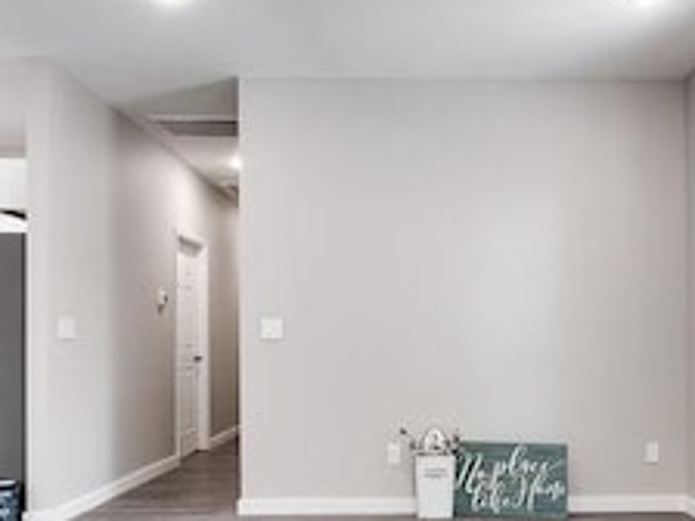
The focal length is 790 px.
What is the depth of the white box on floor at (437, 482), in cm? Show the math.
Edge pixels: (434, 454), (434, 519)
Actual size ≈ 37.9 cm
Size in pixels = 519 − 454 = 65 px
Distance from the camera = focal length × actual size / size in pixels = 790 × 37.9 / 65 = 460.6 cm
